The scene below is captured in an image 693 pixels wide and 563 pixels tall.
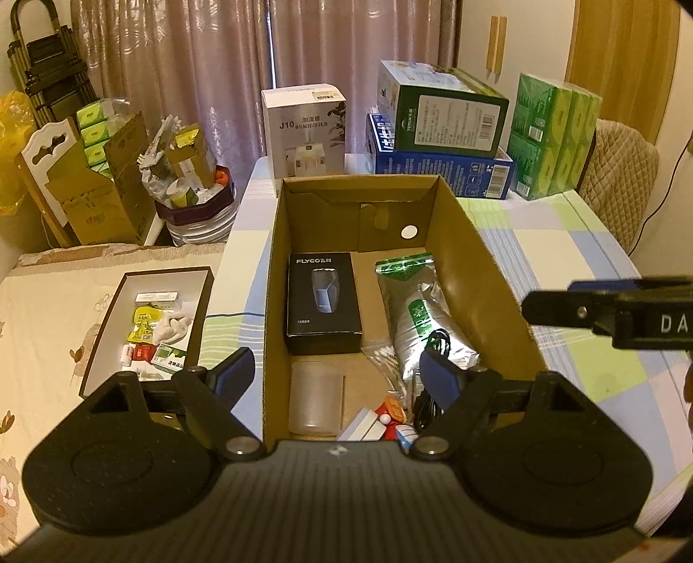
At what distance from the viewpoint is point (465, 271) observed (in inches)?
13.84

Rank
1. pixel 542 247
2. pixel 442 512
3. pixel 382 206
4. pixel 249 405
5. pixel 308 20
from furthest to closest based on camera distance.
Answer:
pixel 308 20
pixel 542 247
pixel 382 206
pixel 249 405
pixel 442 512

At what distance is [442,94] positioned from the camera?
0.455 meters

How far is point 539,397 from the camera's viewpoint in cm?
7.2

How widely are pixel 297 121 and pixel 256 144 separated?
114.1cm

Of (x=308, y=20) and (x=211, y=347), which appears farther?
(x=308, y=20)

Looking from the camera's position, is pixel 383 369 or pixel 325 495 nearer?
pixel 325 495

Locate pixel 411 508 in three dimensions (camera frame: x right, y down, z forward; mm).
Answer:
(12, 39, 43)

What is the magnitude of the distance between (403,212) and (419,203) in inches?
1.02

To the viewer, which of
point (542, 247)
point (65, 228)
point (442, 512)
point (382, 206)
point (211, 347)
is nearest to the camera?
point (442, 512)

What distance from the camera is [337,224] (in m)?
0.450

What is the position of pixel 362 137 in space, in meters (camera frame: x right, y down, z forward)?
(0.127, -0.684, 1.511)

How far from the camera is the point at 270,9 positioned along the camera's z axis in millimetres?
1015

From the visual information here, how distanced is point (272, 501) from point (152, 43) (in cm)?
175.7

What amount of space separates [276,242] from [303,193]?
0.110 metres

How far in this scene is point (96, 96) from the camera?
1183 mm

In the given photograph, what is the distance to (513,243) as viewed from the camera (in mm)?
511

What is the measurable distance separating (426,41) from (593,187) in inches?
37.87

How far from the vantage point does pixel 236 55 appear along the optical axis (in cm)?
119.1

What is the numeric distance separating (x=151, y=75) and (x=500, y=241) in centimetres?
165.1

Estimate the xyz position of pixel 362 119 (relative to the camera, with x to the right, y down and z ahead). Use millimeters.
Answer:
(125, -759, 1455)

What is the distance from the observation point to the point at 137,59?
1092 millimetres

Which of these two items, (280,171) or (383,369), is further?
(280,171)
